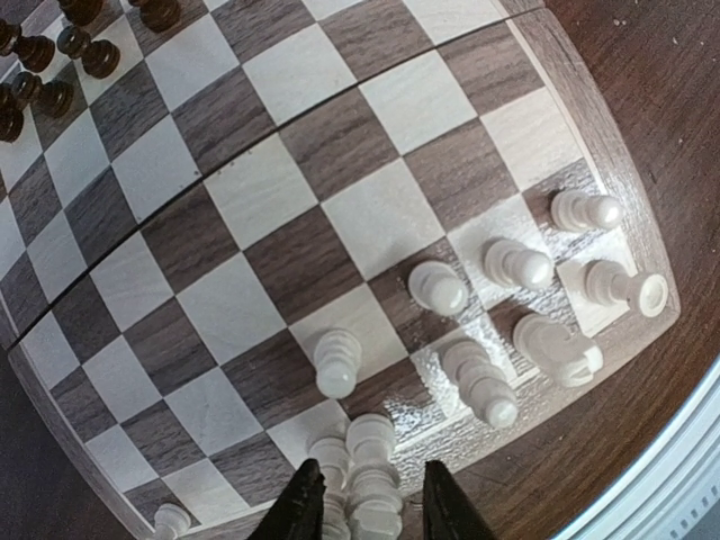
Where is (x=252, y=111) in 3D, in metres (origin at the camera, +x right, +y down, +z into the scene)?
(-0.040, -0.057, 0.115)

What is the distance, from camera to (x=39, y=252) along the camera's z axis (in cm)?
11.9

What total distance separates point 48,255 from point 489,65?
7.43 inches

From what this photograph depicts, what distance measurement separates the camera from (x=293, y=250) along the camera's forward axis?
122 mm

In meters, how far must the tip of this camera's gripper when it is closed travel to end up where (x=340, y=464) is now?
0.04

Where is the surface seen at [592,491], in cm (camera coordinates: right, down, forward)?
(12.6, 12.0, 16.8)

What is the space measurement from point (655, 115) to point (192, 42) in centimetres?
21.1

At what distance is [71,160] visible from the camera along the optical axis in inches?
4.53

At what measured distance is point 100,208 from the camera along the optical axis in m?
0.12

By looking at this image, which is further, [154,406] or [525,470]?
[525,470]

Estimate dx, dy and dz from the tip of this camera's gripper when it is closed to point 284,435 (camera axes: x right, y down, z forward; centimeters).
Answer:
(-3.4, 0.5, 3.9)

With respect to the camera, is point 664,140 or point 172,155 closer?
point 172,155

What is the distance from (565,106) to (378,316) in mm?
103

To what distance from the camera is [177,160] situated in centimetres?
11.7

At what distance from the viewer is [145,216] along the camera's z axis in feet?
0.39

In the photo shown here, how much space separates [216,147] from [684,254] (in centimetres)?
22.1

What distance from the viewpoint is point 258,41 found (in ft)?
0.37

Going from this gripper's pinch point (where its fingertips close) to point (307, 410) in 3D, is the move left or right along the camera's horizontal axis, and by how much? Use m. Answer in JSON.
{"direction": "left", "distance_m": 0.024}

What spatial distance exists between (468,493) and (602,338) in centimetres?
10.0

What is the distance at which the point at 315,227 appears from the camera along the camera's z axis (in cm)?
12.1

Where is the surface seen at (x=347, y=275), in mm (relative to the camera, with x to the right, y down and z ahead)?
(-8, -2, 124)

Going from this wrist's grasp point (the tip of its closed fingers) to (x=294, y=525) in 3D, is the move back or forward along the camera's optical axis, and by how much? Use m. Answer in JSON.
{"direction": "back", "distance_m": 0.031}

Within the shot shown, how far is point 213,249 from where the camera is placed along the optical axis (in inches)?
4.77

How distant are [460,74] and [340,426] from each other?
0.433ft

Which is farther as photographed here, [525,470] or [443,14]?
[525,470]
